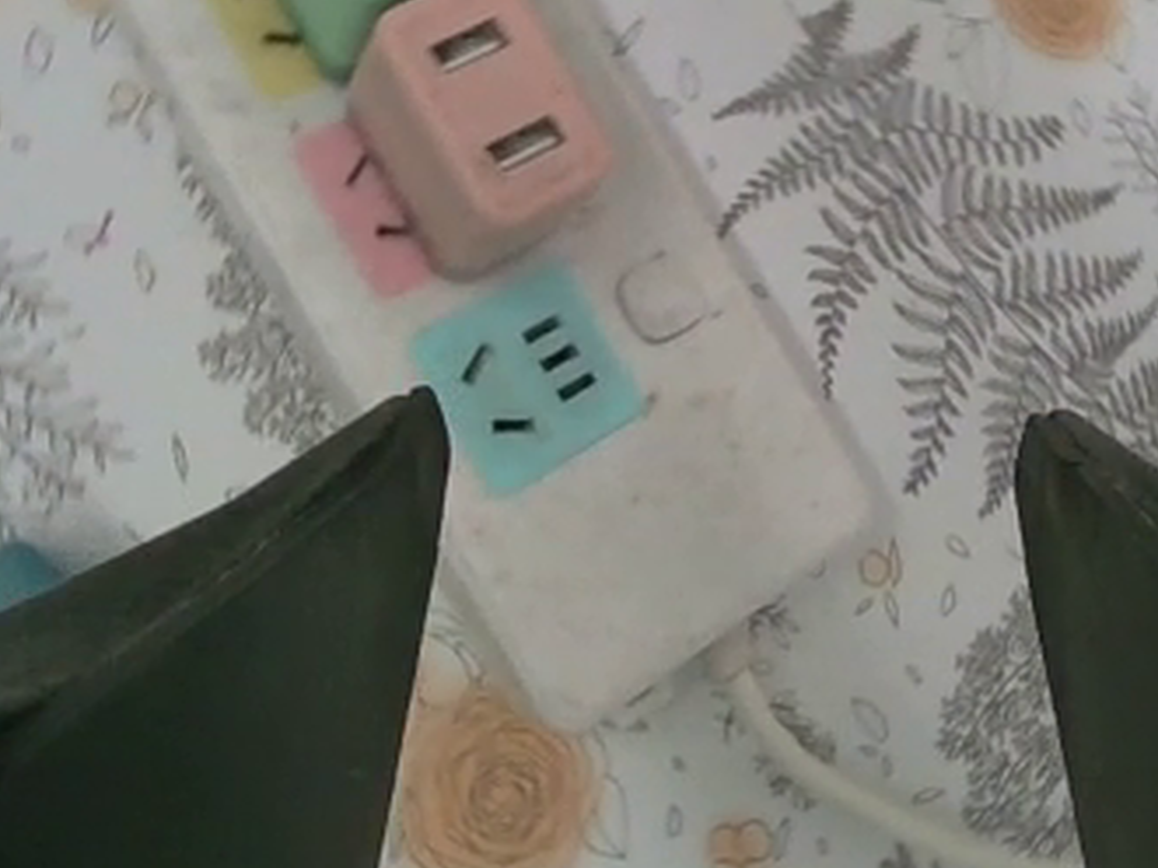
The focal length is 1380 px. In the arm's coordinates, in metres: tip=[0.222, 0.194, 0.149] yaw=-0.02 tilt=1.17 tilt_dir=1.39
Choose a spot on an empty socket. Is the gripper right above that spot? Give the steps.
Empty socket: pixel (530, 376)
Going straight down, the gripper lands at: (517, 517)
Gap right in the image ≈ 0.000 m
Gap up in the image ≈ 0.026 m
Image right, in the arm's axes = (cos(yaw), sin(yaw)) = (cos(-0.02), sin(-0.02)) = (1.000, -0.020)
Image up, in the arm's axes = (-sin(yaw), cos(yaw)) = (0.020, 1.000)
Move = gap right * image right + gap up * image up = 0.000 * (1.000, -0.020) + 0.026 * (0.020, 1.000) = (0.001, 0.026) m
New position = tip + move = (0.222, 0.194) + (0.001, 0.026) = (0.223, 0.220) m
Distance to move = sqrt(0.001^2 + 0.026^2) = 0.026 m
Lined up (within 0.02 m)? 0.026 >= 0.02, so no
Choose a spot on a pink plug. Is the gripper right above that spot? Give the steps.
Pink plug: pixel (488, 117)
Going straight down, the gripper lands at: (517, 517)
Gap right in the image ≈ -0.017 m
Gap up in the image ≈ 0.059 m
Image right, in the arm's axes = (cos(yaw), sin(yaw)) = (cos(-0.02), sin(-0.02)) = (1.000, -0.020)
Image up, in the arm's axes = (-sin(yaw), cos(yaw)) = (0.020, 1.000)
Move = gap right * image right + gap up * image up = -0.017 * (1.000, -0.020) + 0.059 * (0.020, 1.000) = (-0.016, 0.059) m
New position = tip + move = (0.222, 0.194) + (-0.016, 0.059) = (0.206, 0.253) m
Distance to move = sqrt((-0.016)^2 + 0.059^2) = 0.061 m
Lined up (within 0.02 m)? 0.061 >= 0.02, so no
